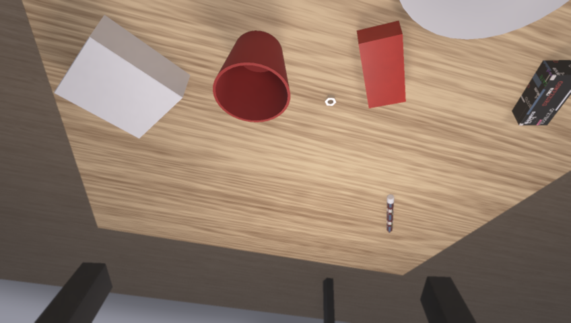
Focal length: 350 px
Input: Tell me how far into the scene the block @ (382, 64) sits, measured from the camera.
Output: 39.5 cm
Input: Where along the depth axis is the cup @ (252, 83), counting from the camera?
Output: 43.0 cm
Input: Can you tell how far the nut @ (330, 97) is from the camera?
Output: 46.5 cm
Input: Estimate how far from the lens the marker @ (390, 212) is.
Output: 68.2 cm
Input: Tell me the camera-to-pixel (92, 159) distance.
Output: 61.1 cm
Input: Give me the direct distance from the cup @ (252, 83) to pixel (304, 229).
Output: 44.1 cm
